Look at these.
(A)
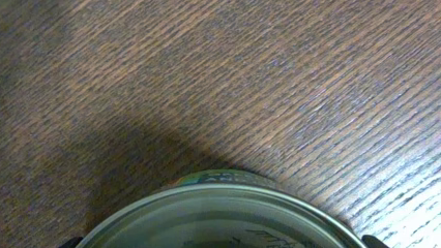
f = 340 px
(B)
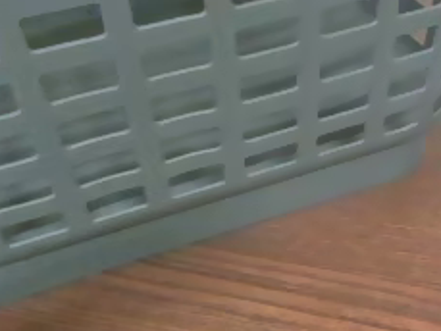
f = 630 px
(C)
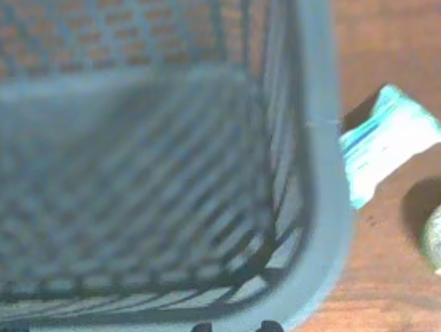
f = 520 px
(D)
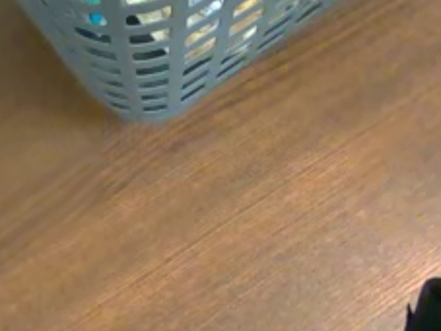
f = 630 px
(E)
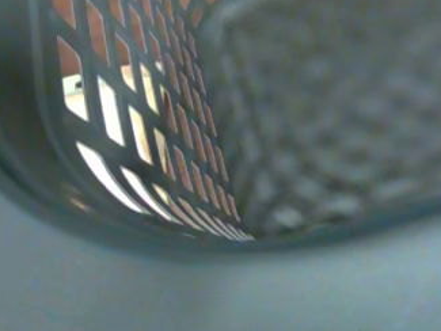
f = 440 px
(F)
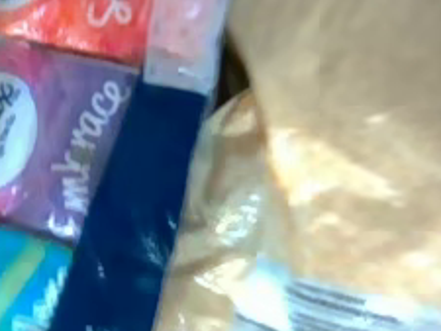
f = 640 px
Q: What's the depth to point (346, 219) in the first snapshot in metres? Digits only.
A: 0.099
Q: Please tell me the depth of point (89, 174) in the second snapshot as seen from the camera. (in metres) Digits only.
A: 0.282
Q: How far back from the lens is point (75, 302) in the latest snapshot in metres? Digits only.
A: 0.170
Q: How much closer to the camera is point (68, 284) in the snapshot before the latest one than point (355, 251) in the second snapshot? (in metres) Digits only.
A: 0.257
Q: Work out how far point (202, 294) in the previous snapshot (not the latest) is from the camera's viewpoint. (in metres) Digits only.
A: 0.053
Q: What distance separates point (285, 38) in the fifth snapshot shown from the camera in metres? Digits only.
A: 0.348
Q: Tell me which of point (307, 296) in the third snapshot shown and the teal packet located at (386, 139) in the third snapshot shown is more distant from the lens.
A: teal packet located at (386, 139) in the third snapshot shown
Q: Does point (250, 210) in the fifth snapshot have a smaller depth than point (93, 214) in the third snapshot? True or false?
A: True.
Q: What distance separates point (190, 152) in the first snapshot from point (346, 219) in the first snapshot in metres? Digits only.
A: 0.051
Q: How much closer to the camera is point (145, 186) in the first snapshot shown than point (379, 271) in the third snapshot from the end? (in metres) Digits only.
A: 0.360
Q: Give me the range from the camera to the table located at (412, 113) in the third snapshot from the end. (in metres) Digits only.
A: 0.502
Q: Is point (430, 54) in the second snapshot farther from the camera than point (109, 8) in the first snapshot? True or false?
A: True.
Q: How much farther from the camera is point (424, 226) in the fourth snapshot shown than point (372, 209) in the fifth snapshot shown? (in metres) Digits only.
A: 0.178
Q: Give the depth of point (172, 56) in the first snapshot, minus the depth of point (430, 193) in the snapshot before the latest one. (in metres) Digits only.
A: -0.189
